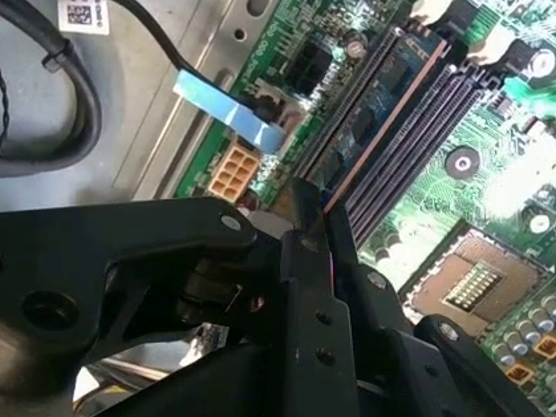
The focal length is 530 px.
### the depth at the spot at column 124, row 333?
0.096 meters

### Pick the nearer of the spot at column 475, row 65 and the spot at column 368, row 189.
the spot at column 475, row 65

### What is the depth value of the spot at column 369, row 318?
0.106 meters

